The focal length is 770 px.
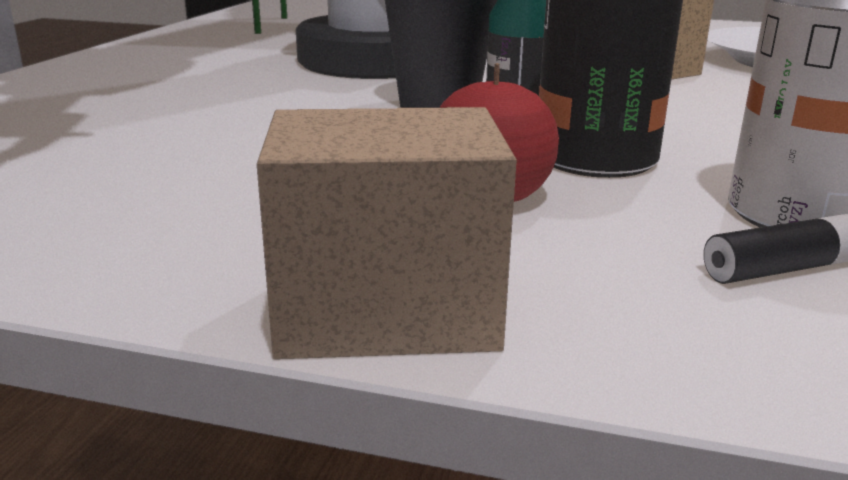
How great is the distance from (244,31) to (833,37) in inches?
25.99

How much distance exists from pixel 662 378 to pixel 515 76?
0.949 ft

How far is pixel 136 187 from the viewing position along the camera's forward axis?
1.368 feet

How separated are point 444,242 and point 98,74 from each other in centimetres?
51.2

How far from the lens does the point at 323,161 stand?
9.42 inches

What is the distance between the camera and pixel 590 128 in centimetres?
42.6

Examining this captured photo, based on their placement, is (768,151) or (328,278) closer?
(328,278)

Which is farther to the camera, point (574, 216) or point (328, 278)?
point (574, 216)

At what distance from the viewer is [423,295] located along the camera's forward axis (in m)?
0.26

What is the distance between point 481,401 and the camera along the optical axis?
248 millimetres

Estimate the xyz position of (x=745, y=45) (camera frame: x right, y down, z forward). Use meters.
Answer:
(0.323, -0.195, 0.773)

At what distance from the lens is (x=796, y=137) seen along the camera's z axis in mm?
348

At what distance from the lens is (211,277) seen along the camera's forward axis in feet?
1.06

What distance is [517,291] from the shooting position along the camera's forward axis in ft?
1.04

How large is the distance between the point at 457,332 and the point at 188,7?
173.2 centimetres

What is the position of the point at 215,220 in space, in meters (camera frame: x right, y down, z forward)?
(-0.102, -0.010, 0.378)

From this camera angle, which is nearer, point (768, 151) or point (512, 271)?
point (512, 271)
